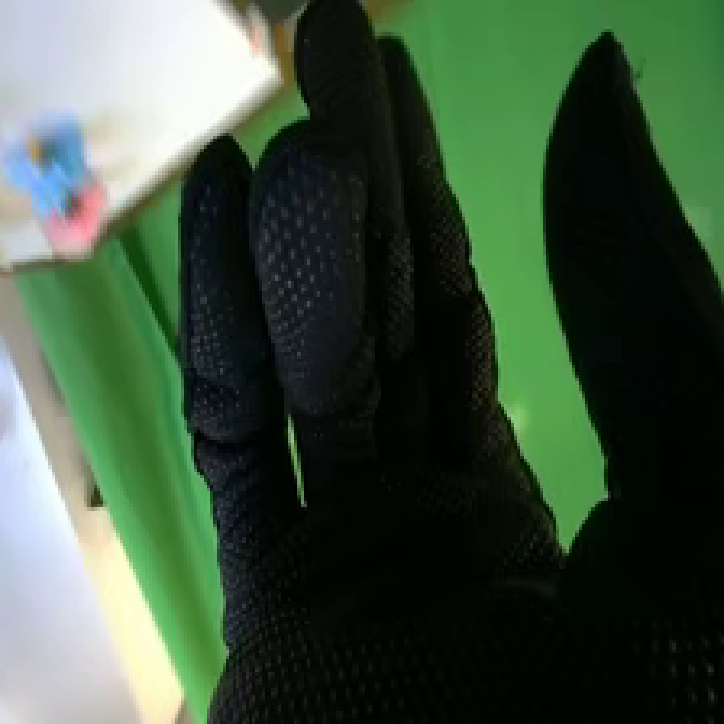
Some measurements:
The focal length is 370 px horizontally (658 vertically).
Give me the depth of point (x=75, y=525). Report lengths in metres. roughly 2.626 m
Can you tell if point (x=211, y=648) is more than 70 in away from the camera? no
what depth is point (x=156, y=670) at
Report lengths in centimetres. roughly 301.2 cm
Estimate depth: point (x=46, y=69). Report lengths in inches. roughly 8.2 in
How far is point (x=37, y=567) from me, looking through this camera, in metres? roughly 2.597 m
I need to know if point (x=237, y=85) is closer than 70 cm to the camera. yes
